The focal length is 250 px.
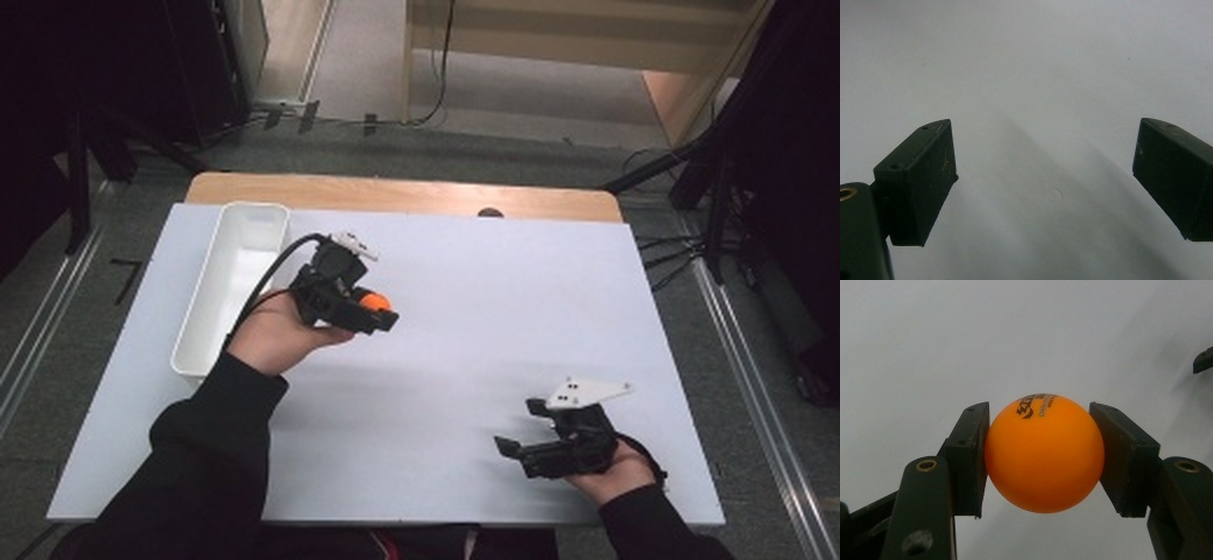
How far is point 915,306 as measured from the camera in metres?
0.24

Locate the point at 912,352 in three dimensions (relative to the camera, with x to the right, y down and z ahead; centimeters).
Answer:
(-10.6, -6.2, 22.9)

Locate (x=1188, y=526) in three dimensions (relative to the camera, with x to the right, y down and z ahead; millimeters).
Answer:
(36, 24, 58)

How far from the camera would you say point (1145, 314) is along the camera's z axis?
30.4 centimetres

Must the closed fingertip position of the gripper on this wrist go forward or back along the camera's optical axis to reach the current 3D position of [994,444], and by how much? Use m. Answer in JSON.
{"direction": "back", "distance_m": 0.027}

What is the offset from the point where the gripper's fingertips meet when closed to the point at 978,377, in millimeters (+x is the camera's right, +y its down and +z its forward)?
(-50, -42, 123)

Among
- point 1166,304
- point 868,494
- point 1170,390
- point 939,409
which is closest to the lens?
point 868,494

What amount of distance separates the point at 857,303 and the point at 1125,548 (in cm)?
32.8

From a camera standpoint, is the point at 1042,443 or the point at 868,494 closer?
the point at 1042,443

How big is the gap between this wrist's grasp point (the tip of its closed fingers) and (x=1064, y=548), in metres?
0.14

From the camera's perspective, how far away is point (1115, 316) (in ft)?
0.96

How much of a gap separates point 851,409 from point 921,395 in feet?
0.19

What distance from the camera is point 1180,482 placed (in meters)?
0.07

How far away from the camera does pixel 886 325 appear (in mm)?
233

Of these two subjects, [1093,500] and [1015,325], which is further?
[1015,325]

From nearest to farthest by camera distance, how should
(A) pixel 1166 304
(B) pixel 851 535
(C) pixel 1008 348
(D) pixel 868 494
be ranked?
(B) pixel 851 535, (D) pixel 868 494, (C) pixel 1008 348, (A) pixel 1166 304

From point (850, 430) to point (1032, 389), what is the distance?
16.1 centimetres

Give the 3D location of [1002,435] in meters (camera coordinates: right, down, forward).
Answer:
(-0.008, 0.005, 0.083)

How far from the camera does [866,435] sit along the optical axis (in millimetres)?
199

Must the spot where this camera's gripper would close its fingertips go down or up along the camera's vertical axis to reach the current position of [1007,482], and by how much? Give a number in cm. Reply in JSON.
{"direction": "down", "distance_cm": 1.8}

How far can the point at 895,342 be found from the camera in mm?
229

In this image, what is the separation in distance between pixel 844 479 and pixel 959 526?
0.10m

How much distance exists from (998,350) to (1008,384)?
0.123 feet

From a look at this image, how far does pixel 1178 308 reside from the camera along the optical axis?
1.040 feet

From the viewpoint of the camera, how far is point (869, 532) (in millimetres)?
62

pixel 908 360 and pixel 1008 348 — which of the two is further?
pixel 1008 348

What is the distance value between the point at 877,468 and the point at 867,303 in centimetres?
16.2
